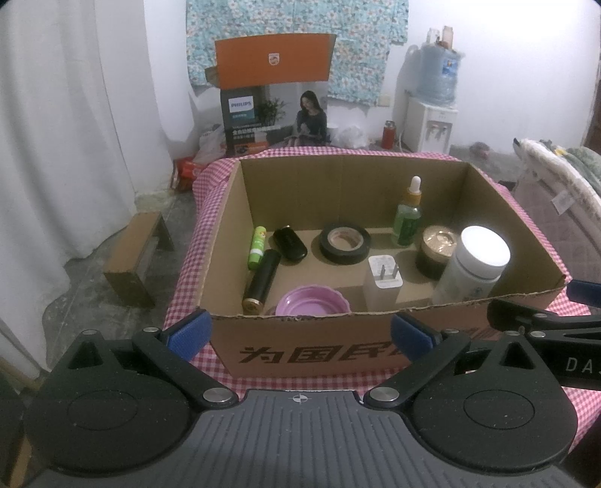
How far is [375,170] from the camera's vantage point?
1.055 feet

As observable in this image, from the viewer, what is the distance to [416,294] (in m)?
0.298

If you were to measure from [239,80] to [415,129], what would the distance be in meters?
1.152

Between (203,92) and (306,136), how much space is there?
2.777 feet

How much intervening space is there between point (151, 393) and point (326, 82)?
1.147m

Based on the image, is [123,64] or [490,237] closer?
[490,237]

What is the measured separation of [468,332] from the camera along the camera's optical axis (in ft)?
0.639

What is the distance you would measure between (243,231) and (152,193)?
127.0cm

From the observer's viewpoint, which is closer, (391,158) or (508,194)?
(391,158)

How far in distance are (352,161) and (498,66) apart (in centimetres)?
202.5

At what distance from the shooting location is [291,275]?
0.321 meters

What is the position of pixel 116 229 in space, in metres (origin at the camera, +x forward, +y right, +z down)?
(1.077, -0.846, -0.084)

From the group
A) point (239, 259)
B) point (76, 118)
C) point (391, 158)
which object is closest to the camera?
point (239, 259)

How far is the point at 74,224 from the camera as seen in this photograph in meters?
0.864

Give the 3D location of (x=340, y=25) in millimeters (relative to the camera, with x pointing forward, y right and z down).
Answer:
(1239, 217, -1285)

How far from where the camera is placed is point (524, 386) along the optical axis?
0.163ft

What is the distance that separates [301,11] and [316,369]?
5.644ft

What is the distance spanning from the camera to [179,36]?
3.621 feet

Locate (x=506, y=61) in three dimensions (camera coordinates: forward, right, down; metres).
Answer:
(1.261, 1.447, -1.329)

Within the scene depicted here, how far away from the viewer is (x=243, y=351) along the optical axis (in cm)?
18.9

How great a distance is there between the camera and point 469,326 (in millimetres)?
185

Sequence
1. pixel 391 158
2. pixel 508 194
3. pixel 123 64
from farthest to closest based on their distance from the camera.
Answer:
pixel 123 64
pixel 508 194
pixel 391 158
